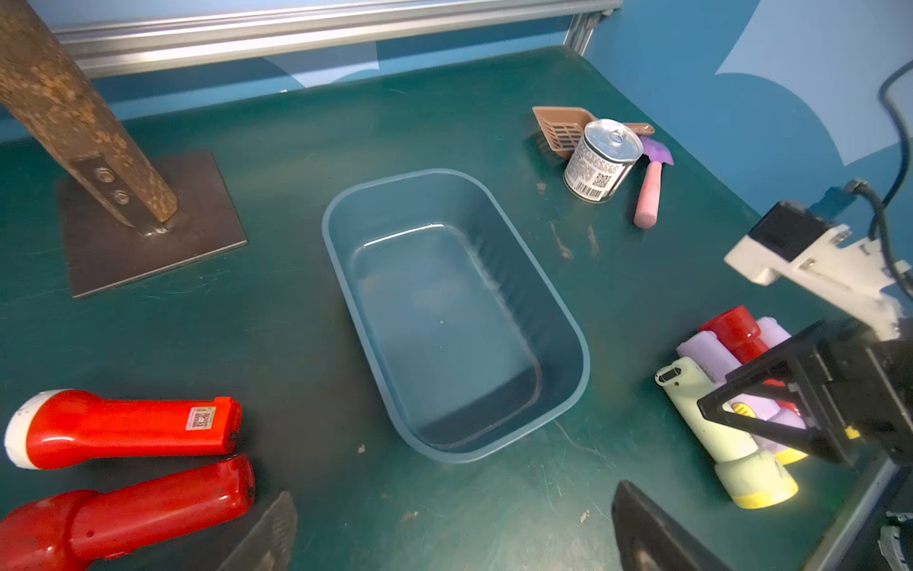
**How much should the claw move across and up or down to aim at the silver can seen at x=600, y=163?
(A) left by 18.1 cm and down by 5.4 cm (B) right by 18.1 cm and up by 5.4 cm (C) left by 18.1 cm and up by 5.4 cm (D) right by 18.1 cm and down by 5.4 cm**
(B) right by 18.1 cm and up by 5.4 cm

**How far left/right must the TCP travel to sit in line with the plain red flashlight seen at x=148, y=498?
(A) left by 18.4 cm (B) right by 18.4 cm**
(A) left by 18.4 cm

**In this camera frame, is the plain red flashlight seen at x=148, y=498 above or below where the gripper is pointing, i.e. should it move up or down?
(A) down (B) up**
(A) down

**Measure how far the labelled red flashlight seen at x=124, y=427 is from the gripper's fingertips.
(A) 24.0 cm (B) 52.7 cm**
(A) 24.0 cm

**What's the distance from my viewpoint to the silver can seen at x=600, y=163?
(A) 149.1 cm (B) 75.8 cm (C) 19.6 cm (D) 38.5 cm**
(D) 38.5 cm

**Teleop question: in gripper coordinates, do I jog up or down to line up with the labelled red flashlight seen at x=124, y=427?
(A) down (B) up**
(A) down

